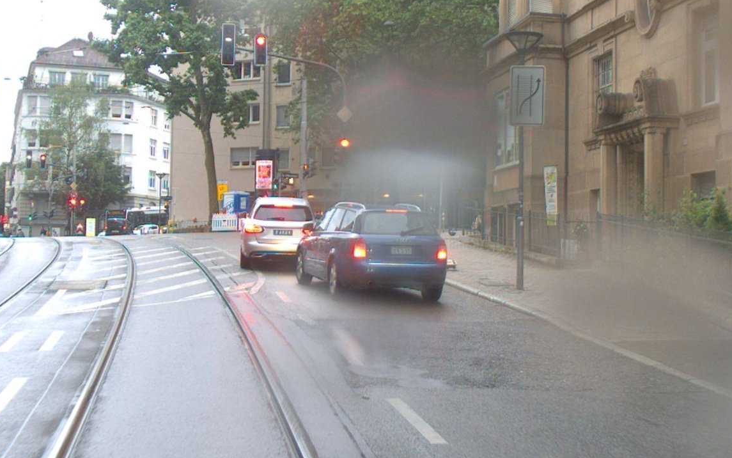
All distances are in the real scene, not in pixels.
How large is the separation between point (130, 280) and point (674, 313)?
9.10 metres

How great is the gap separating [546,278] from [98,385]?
1303 centimetres

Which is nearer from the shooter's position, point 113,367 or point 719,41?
point 113,367

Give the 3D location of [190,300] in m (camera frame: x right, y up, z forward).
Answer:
(-2.57, -0.99, 15.06)

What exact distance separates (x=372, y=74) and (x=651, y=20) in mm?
32645

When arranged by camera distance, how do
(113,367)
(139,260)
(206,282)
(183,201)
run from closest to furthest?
(113,367) → (206,282) → (139,260) → (183,201)

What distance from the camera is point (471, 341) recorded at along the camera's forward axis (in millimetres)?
11538

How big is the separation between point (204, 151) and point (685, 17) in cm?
5635

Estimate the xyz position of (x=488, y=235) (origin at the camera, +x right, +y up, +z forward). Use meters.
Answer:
(3.70, -0.17, 31.41)

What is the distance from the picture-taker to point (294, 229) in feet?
70.0

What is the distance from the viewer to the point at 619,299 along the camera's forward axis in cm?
1660

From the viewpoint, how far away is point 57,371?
349 inches

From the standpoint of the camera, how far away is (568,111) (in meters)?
27.9

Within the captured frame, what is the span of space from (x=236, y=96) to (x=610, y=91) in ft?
133

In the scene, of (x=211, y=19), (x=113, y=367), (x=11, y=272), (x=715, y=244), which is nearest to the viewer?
(x=113, y=367)

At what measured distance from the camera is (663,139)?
71.6ft

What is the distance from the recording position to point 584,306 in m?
15.6

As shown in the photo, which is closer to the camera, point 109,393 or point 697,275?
point 109,393

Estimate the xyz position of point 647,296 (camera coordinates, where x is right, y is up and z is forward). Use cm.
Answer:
(455, -104, 1700)

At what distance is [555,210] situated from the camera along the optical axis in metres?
27.0

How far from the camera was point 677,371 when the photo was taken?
10335mm

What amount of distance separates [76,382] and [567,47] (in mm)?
21728

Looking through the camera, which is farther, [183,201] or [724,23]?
[183,201]
